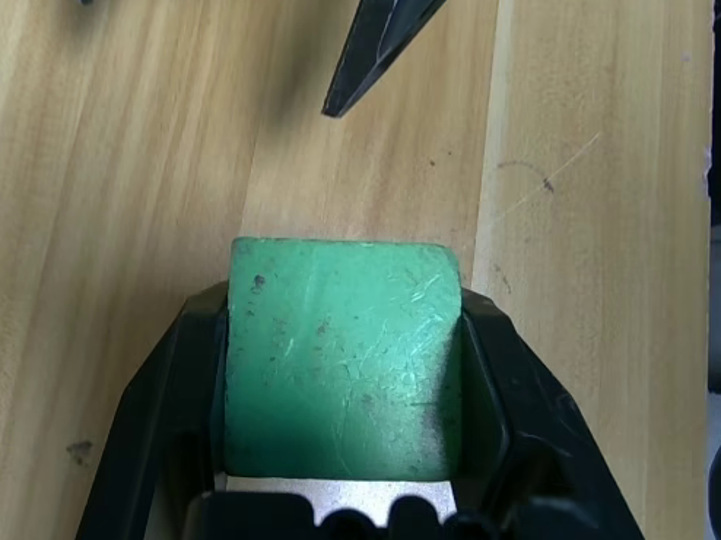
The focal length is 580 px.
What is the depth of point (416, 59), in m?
0.208
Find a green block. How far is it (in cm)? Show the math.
Position in the image: (343, 356)
Edges: (340, 479), (348, 242)
Size in the image = sqrt((348 - 340)**2 + (479 - 242)**2) = 237 px
Real size ~ 3.9 cm
Depth = focal length * real size / size in the image = 580 * 3.9 / 237 = 9.5 cm
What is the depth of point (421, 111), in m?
0.205
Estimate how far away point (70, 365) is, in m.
0.175
